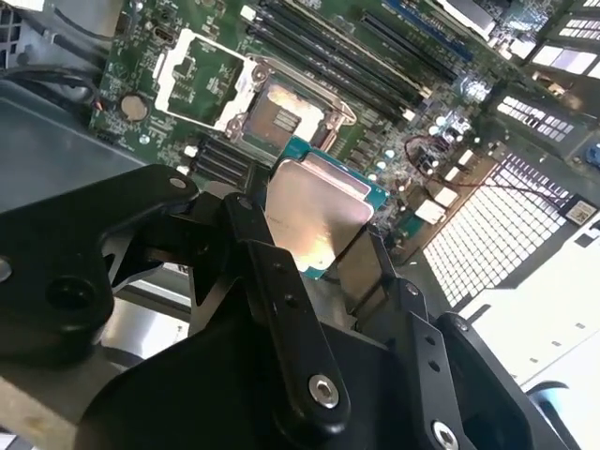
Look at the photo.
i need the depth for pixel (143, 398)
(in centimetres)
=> 5.7 centimetres
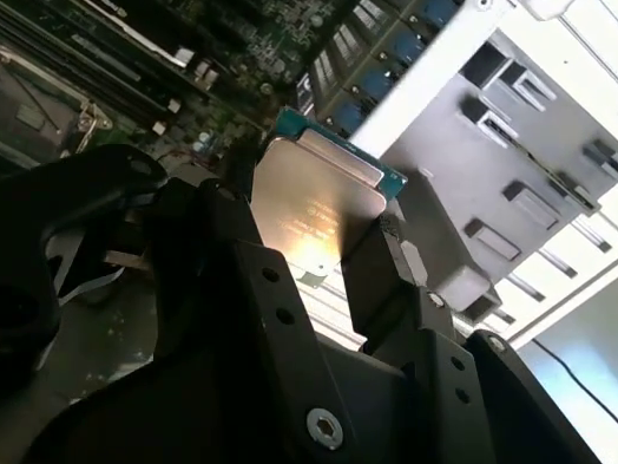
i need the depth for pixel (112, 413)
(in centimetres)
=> 6.1 centimetres
